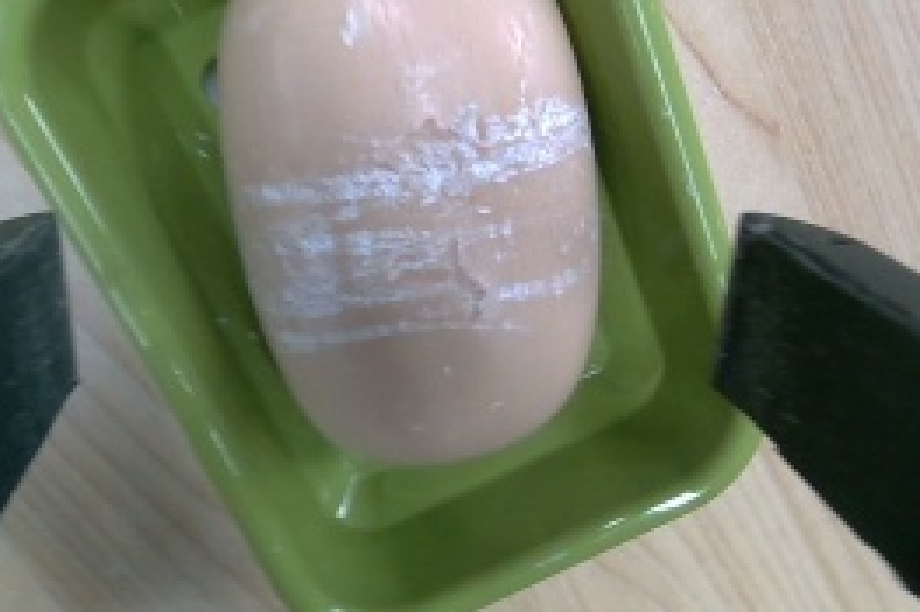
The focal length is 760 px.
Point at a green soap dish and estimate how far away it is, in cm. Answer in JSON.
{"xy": [393, 547], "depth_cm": 14.7}
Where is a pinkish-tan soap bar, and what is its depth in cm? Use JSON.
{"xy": [411, 159], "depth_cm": 10.8}
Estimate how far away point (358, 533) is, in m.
0.149
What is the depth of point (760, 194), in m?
0.163
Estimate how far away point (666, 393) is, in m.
0.145
